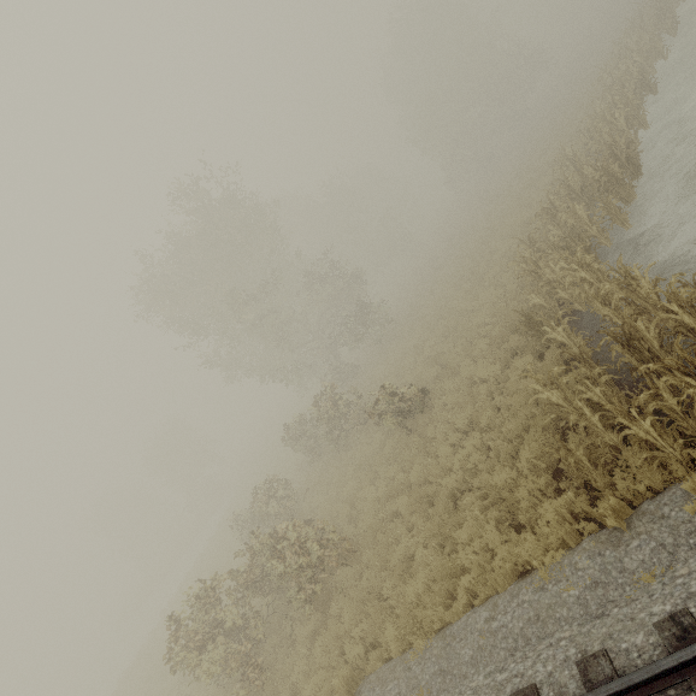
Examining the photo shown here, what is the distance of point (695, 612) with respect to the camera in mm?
4269

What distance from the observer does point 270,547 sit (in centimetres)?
1250

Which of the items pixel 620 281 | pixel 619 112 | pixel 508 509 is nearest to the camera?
pixel 620 281

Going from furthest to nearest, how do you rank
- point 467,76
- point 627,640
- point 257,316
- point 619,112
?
point 467,76, point 257,316, point 619,112, point 627,640

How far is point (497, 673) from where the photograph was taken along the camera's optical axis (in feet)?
18.2

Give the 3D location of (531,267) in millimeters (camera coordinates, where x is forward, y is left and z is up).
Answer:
(12198, -5681, 2487)

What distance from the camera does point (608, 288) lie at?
25.9 feet

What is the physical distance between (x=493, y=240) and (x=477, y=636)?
67.1ft

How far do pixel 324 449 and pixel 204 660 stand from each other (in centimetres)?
1170

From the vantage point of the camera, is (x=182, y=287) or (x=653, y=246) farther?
(x=182, y=287)

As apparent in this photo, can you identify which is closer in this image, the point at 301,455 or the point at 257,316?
the point at 257,316

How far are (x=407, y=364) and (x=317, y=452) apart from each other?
22.4 ft

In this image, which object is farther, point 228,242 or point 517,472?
point 228,242

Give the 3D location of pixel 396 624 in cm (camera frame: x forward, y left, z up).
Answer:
(837, -104, -600)

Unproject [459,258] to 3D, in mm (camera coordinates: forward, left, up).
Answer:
(26130, -7403, 6006)

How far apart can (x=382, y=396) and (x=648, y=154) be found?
13.3 meters

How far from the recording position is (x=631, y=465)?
6.29 meters
